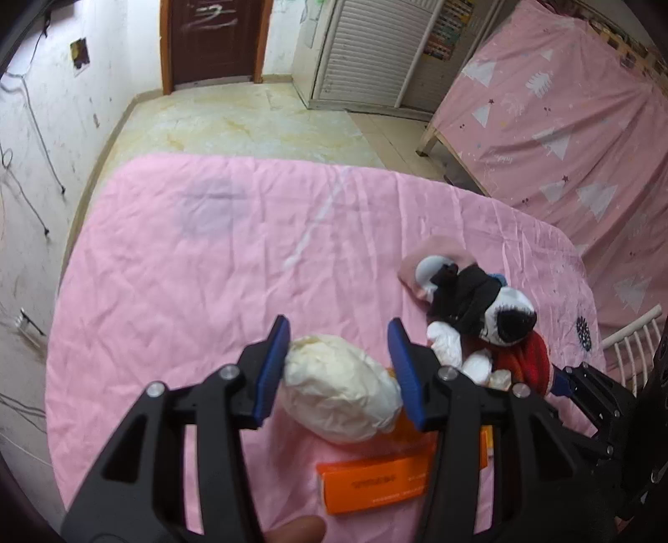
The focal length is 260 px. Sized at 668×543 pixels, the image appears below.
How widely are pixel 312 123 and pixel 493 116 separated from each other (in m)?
1.161

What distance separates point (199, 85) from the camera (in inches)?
63.03

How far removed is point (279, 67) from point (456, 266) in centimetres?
245.8

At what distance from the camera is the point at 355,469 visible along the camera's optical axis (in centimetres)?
8.5

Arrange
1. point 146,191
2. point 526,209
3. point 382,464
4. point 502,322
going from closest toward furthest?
point 382,464 → point 502,322 → point 146,191 → point 526,209

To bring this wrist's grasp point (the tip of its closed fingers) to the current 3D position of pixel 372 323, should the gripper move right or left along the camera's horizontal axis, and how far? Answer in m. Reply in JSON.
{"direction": "right", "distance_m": 0.020}

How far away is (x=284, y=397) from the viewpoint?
99mm

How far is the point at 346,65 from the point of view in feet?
4.621

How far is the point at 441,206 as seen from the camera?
21.4cm

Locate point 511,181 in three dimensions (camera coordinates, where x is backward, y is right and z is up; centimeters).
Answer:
(-109.4, 92.1, 43.8)

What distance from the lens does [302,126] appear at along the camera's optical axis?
5.008 feet

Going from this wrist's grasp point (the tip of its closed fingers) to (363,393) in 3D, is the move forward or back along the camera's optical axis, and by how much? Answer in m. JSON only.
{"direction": "back", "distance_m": 0.046}

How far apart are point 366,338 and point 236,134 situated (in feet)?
5.264

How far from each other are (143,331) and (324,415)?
106 mm

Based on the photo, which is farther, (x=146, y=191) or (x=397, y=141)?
(x=397, y=141)

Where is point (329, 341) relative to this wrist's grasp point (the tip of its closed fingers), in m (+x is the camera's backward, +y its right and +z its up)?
(0.025, -0.004, 0.002)

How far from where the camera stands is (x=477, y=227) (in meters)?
0.215

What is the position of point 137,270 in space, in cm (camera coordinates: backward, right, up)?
(-12.3, -12.3, -0.4)

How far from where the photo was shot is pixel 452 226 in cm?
20.7

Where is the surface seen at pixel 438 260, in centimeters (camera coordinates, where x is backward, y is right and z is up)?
(-14.8, 6.1, 0.2)

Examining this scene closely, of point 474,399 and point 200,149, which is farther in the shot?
point 200,149

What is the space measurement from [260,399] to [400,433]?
9.0 cm

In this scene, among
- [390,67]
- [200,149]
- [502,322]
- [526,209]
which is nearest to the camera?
[502,322]

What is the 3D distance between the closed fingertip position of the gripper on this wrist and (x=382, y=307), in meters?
0.037

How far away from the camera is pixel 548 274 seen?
22.2 centimetres

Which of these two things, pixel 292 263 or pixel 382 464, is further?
pixel 292 263

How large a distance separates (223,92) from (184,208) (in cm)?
216.0
